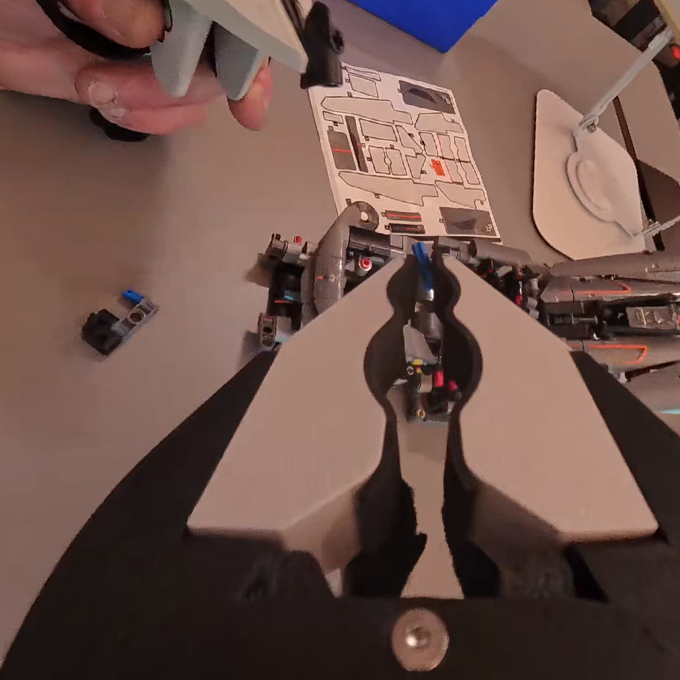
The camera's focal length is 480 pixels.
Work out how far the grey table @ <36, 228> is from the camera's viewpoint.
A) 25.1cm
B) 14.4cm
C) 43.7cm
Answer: A) 25.1cm
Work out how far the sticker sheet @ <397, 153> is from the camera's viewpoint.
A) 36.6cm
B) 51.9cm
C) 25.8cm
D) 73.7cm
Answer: A) 36.6cm
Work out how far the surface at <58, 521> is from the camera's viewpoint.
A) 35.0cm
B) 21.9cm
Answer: B) 21.9cm
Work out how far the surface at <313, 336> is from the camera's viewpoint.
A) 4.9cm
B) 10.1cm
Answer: B) 10.1cm
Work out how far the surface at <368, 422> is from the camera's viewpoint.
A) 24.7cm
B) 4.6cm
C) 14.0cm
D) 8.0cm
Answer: D) 8.0cm
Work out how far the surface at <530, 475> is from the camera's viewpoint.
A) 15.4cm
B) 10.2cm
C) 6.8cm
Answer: C) 6.8cm
